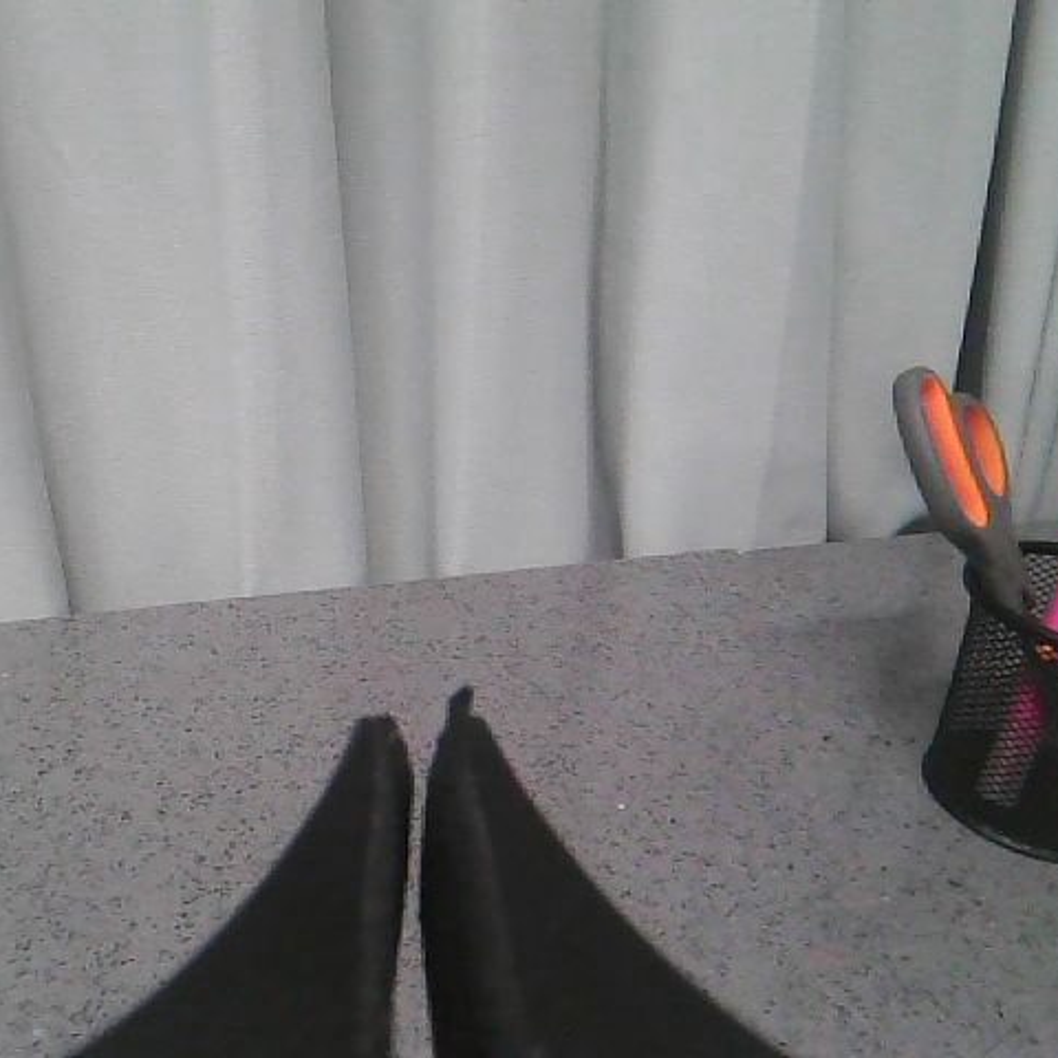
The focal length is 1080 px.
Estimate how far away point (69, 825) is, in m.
0.424
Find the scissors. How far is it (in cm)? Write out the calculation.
Position in the image: (953, 441)
Edge pixels: (928, 369), (1007, 608)
Size in pixels = √((1007 − 928)² + (608 − 369)²) = 252 px
Actual size ≈ 9.5 cm
Distance from the camera = focal length × actual size ÷ size in pixels = 1080 × 9.5 ÷ 252 = 40.7 cm
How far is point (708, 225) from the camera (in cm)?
55.7
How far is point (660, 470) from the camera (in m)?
0.619
